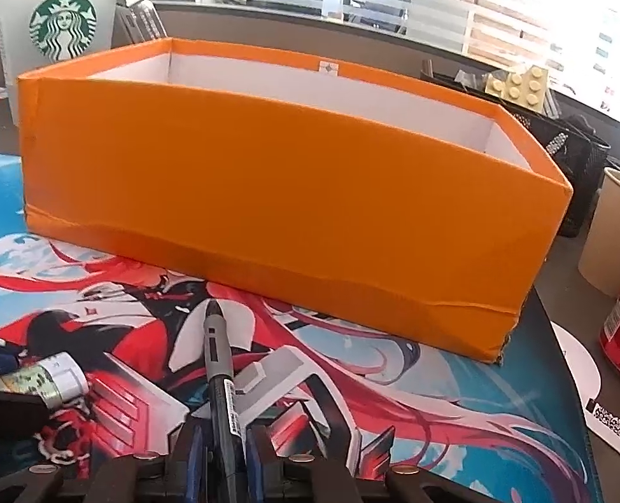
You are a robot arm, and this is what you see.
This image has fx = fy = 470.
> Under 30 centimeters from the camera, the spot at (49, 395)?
Yes.
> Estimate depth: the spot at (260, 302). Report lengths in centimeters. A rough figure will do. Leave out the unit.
25
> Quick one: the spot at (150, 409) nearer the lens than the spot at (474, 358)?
Yes.
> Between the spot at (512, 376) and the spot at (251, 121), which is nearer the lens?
spot at (251, 121)
